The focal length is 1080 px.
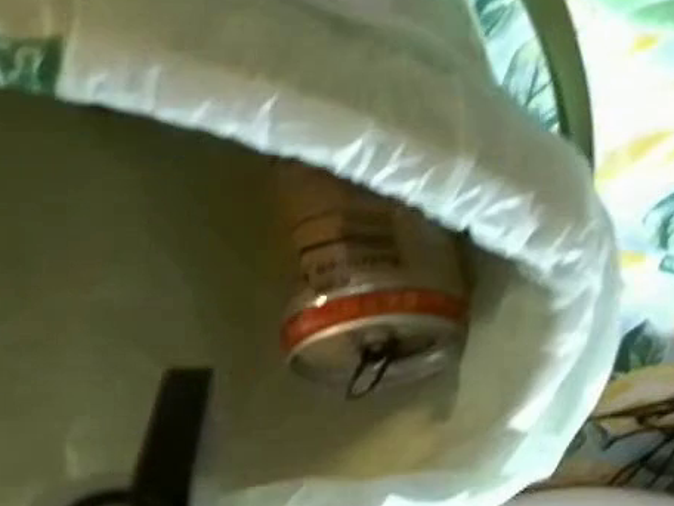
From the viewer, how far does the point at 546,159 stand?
0.826 ft

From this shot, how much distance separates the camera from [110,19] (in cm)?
22.1

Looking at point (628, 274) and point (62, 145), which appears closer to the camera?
point (62, 145)

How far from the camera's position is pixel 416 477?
0.975ft

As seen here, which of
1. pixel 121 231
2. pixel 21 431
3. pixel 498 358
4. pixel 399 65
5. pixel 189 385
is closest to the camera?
pixel 189 385

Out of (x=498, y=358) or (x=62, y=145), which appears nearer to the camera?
(x=498, y=358)

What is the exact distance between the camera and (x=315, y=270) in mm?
302

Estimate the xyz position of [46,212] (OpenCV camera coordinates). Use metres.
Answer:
(-0.101, -0.014, 0.373)

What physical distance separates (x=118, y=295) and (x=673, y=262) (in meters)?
0.32

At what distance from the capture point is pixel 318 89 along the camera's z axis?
0.23 meters

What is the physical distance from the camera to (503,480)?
295 mm

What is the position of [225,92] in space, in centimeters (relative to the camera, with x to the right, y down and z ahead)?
(-2.3, -3.3, 22.6)

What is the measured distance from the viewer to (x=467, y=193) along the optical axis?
0.798 ft

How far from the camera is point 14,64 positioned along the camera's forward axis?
0.22 metres

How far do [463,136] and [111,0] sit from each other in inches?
3.19

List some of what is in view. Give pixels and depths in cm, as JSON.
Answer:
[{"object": "can", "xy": [376, 283], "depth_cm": 29.7}]

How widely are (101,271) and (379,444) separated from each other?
11.2cm

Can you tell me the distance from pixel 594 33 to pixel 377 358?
0.20 m
